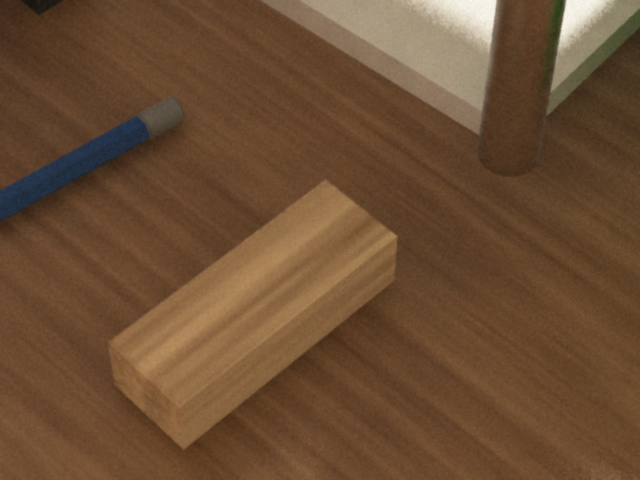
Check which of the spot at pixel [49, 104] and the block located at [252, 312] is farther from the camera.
the spot at pixel [49, 104]
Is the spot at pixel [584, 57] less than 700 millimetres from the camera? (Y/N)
Y
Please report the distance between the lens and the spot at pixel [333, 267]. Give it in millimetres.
431 millimetres
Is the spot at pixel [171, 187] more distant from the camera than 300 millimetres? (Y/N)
Y
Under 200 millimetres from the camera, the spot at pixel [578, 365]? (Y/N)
N
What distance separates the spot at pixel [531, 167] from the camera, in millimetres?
480 millimetres
